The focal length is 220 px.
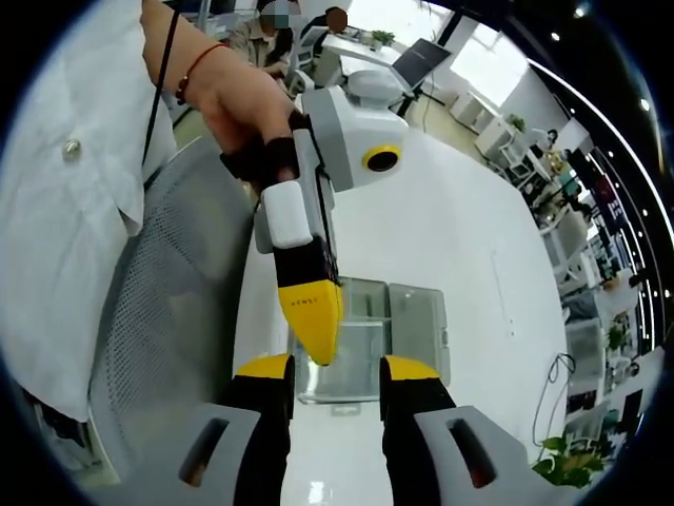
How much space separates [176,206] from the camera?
0.190m

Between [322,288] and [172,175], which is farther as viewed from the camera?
[172,175]

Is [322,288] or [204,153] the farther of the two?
[204,153]

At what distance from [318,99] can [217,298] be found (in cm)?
26.4

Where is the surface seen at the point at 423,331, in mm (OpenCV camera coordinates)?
(134, 115, 318)

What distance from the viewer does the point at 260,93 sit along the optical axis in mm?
115

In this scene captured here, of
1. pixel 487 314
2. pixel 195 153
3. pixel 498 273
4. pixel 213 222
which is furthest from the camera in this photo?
pixel 498 273

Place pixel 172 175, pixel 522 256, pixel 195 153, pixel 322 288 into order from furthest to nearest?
pixel 522 256 → pixel 195 153 → pixel 172 175 → pixel 322 288

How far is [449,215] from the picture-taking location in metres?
0.507

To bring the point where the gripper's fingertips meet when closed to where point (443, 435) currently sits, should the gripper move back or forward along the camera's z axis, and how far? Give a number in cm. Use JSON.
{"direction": "back", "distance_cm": 8.3}

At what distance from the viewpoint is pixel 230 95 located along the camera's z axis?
114 millimetres

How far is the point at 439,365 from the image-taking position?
0.298m

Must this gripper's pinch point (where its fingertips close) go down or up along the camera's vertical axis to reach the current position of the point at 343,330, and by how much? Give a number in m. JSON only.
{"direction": "down", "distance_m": 0.041}

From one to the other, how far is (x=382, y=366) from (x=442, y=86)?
17.355 feet

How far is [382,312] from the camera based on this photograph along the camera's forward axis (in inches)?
11.94

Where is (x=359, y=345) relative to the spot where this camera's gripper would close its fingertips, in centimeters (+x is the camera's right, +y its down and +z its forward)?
(2.7, 6.3, 17.6)

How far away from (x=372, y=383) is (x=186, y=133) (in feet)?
6.688

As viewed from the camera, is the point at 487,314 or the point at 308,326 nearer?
the point at 308,326

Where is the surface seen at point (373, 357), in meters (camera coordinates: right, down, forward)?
(0.051, 0.144, 0.294)

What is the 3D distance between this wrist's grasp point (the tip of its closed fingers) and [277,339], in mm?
175

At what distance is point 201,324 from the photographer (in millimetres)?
230

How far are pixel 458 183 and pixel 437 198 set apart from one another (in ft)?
0.568

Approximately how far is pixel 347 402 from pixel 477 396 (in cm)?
29.9

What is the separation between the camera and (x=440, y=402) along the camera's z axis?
0.060 m

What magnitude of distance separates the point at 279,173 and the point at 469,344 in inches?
17.28

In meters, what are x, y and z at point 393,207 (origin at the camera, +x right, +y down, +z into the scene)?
(0.116, -0.106, 0.448)

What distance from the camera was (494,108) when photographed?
321.3cm
